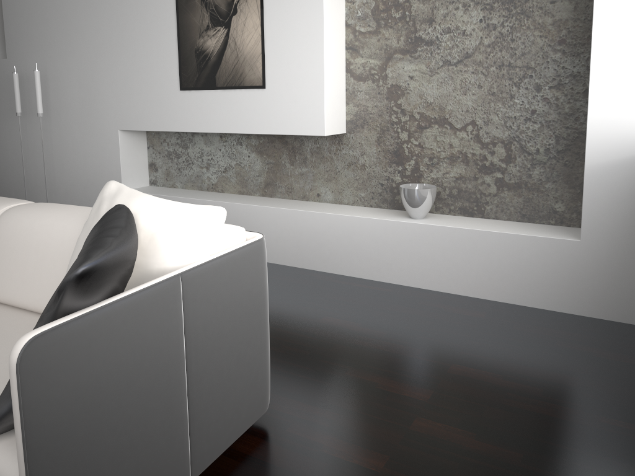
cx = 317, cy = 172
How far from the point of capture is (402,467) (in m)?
1.65

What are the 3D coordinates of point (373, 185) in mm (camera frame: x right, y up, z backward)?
(361, -81, -3553)

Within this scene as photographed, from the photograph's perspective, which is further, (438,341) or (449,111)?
(449,111)

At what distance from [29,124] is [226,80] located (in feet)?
7.46

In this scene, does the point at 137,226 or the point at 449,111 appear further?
the point at 449,111

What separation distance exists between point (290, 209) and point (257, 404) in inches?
72.5

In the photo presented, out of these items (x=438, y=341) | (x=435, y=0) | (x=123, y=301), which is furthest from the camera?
(x=435, y=0)

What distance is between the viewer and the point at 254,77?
3568 mm

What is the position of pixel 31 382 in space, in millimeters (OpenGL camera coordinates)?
(-558, -409, -1064)

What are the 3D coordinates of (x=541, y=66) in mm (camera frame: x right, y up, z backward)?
(1213, 578, -2962)

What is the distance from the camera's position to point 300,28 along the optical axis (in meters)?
3.36

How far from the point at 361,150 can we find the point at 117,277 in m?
2.43

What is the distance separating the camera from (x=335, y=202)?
3709 millimetres

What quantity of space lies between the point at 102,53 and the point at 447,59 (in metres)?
2.68

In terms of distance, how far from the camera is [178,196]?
4.09 m

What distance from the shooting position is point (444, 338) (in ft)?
8.28

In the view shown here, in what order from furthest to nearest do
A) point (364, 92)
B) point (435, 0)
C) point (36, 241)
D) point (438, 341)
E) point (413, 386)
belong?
point (364, 92)
point (435, 0)
point (438, 341)
point (413, 386)
point (36, 241)

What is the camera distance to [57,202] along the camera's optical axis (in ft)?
15.7

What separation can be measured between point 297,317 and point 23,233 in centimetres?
135

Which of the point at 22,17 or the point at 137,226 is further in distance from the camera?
the point at 22,17

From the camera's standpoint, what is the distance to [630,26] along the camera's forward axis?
2495mm

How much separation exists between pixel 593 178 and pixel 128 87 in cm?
324

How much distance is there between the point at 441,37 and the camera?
321 centimetres
